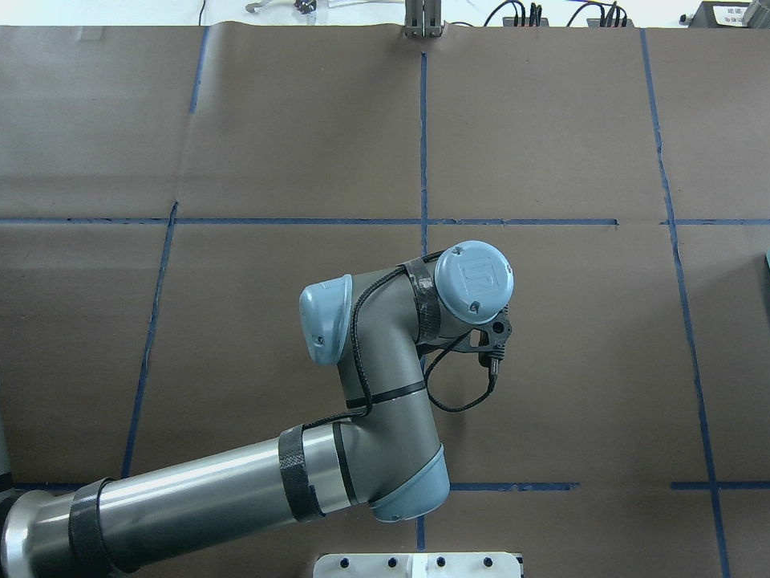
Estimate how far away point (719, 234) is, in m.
0.893
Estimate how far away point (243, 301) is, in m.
0.852
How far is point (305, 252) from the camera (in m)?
0.882
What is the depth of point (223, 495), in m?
0.460
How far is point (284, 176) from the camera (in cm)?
92.8
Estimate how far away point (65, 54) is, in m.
1.015
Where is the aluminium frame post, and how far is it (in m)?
(422, 18), 0.991 m
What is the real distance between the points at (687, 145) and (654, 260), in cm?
22.5
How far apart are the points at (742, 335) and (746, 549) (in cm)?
29.2
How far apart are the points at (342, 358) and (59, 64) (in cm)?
89.5
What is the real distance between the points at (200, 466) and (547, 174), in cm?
68.6
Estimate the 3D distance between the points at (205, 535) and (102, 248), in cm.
59.7
